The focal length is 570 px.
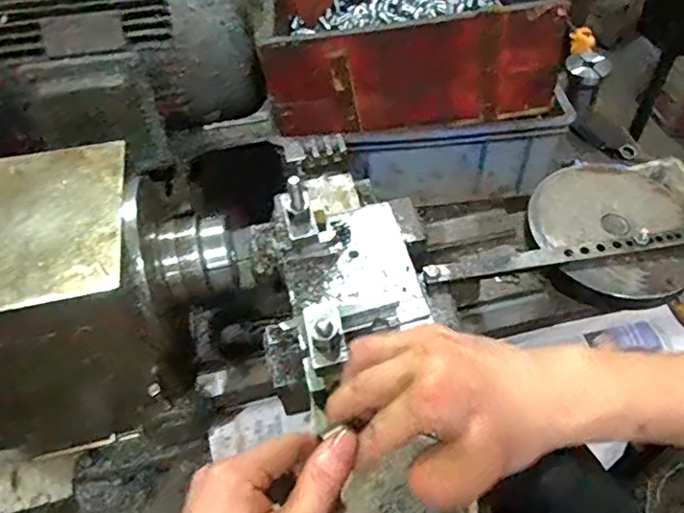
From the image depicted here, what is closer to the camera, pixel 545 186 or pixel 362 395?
pixel 362 395

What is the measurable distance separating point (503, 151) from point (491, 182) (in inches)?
2.37

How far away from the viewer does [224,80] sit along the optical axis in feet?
2.28

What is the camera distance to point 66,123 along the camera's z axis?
0.65 metres

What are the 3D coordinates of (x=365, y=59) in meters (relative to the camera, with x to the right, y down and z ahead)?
(0.029, -0.229, 0.663)

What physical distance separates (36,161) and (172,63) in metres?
0.24

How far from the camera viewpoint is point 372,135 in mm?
729

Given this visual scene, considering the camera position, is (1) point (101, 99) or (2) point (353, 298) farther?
(1) point (101, 99)

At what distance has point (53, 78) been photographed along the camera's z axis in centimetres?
64.1

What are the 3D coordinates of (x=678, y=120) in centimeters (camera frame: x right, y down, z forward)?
(121.9, -49.3, 194.9)

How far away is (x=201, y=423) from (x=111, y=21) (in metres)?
0.45

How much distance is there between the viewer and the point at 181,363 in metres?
0.53

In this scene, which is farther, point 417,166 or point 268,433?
point 417,166

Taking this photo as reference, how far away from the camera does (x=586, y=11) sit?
222.7 centimetres

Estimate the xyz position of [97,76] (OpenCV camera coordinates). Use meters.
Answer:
(-0.257, -0.192, 0.638)

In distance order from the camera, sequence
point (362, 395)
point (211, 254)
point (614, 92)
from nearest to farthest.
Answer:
1. point (362, 395)
2. point (211, 254)
3. point (614, 92)

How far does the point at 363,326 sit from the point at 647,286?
0.30m

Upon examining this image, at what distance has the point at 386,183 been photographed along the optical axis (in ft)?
2.59

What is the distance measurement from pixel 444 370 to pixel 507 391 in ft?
0.12

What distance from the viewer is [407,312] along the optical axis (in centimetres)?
48.8

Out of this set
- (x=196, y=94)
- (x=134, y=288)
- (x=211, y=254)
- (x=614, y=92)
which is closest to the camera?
(x=134, y=288)

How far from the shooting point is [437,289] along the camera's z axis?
1.852ft

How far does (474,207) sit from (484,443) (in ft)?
1.97
